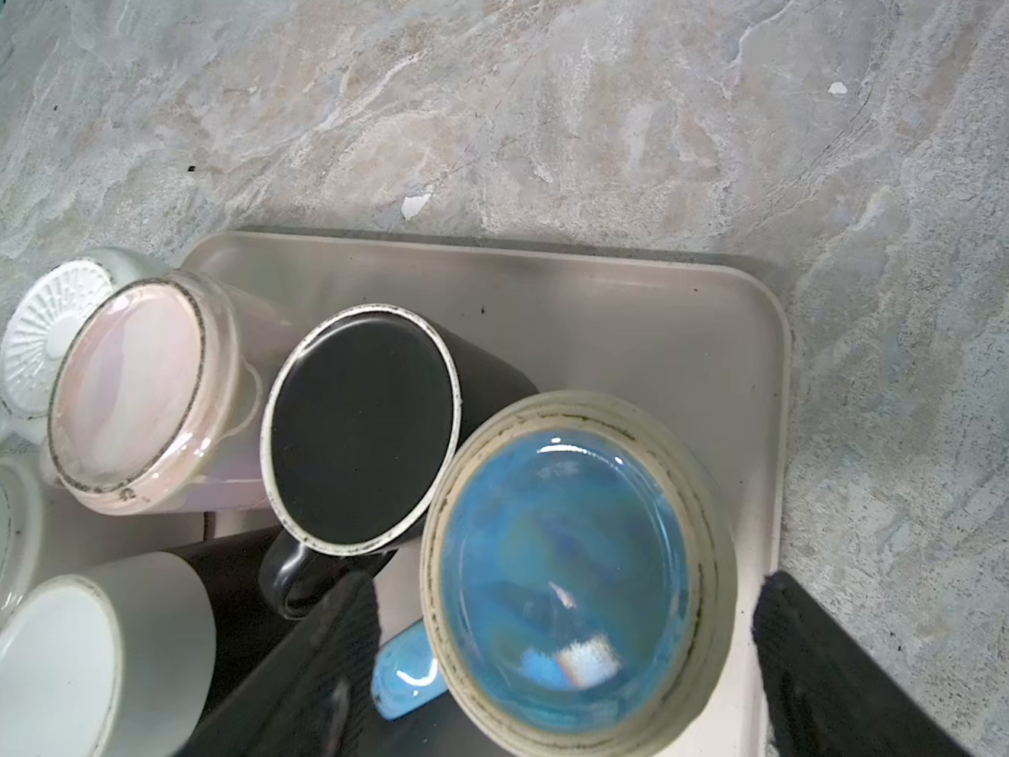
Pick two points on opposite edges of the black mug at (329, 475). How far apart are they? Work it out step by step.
Real size: about 11.2 cm
Edges: (262, 560), (447, 331)
Apparent size = sqrt((447 - 262)^2 + (560 - 331)^2) = 294 px
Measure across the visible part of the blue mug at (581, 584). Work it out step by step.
Real size: about 8.2 cm
Edges: (425, 531), (730, 636)
Apparent size = sqrt((730 - 425)^2 + (636 - 531)^2) = 323 px
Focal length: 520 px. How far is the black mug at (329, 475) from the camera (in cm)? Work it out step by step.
Depth = focal length * real size / apparent size = 520 * 11.2 / 294 = 19.8 cm
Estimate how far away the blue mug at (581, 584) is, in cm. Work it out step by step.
Depth = focal length * real size / apparent size = 520 * 8.2 / 323 = 13.2 cm
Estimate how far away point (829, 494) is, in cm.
22.2
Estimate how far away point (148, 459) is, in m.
0.177
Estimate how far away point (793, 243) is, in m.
0.257
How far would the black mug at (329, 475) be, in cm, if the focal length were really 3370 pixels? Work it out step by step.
Depth = focal length * real size / apparent size = 3370 * 11.2 / 294 = 128.4 cm
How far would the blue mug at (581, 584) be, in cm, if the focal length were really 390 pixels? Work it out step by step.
Depth = focal length * real size / apparent size = 390 * 8.2 / 323 = 9.9 cm
